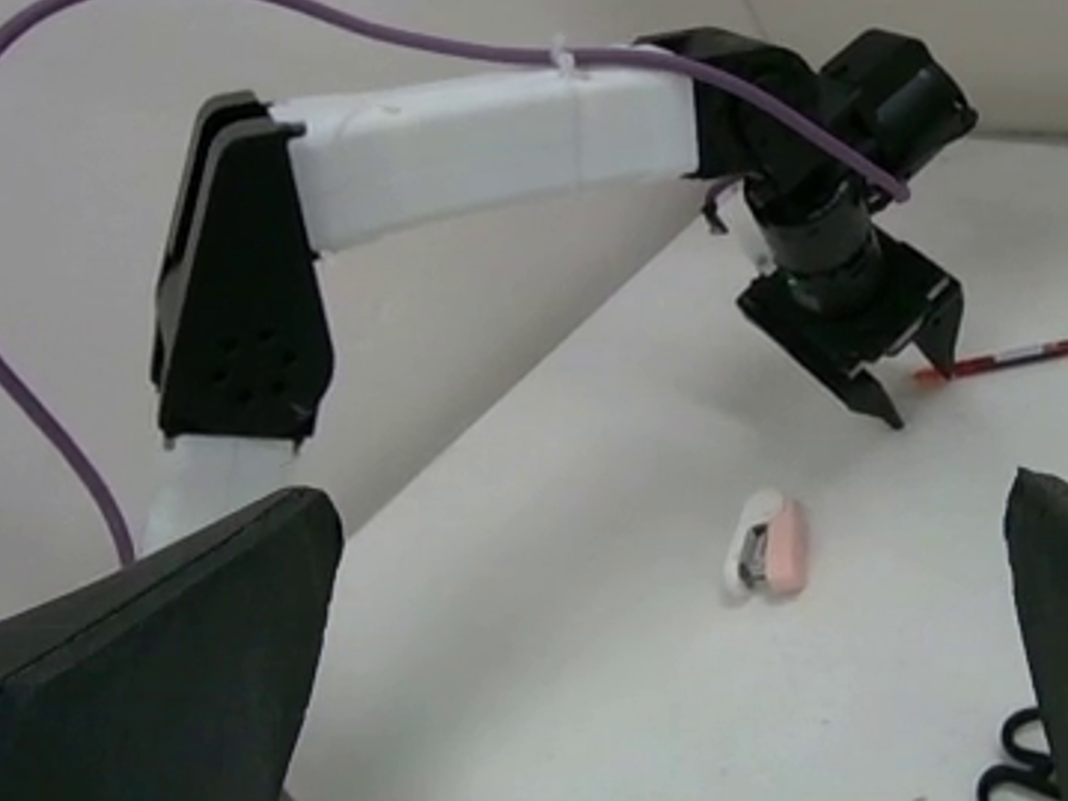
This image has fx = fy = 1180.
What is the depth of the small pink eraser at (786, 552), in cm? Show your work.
Real span ~ 5.7 cm
Edges: (786, 498), (786, 594)
Apparent span = 594 - 498 = 96 px
Depth = focal length * real span / apparent span = 1180 * 5.7 / 96 = 70.1 cm
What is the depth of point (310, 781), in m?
0.719
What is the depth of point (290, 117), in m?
0.456
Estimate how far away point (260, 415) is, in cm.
47.5
